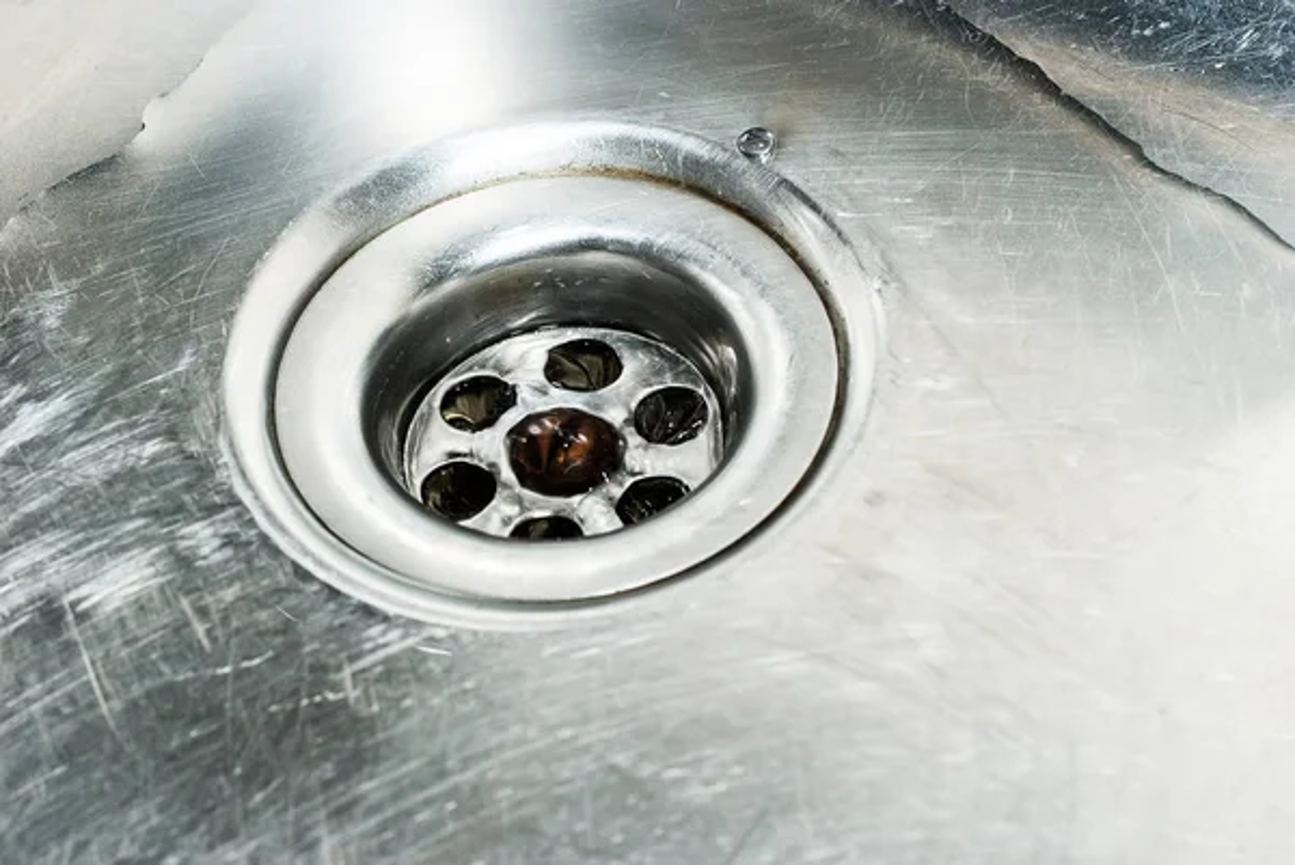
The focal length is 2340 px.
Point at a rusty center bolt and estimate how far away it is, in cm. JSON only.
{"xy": [562, 451], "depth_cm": 29.1}
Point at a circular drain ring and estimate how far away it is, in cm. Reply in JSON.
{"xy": [452, 182], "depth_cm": 30.1}
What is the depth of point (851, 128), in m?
0.302
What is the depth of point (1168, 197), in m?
0.291
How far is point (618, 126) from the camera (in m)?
0.303
